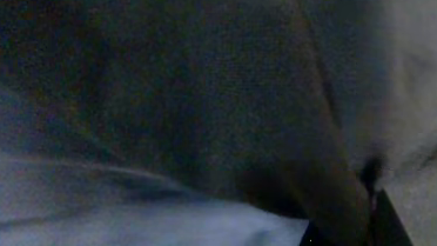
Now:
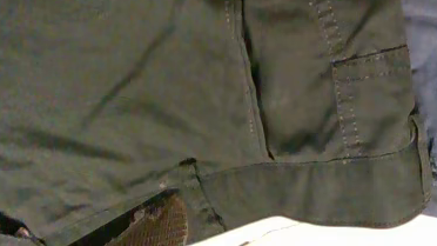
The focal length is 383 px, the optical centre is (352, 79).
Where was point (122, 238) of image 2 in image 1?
on the gripper
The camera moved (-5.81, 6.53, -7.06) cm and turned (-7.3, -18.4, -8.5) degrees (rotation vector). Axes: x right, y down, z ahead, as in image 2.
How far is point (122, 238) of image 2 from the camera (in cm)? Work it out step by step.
Match in image 1: it moves with the camera, so can't triangulate
Estimated depth ≈ 7.0 cm
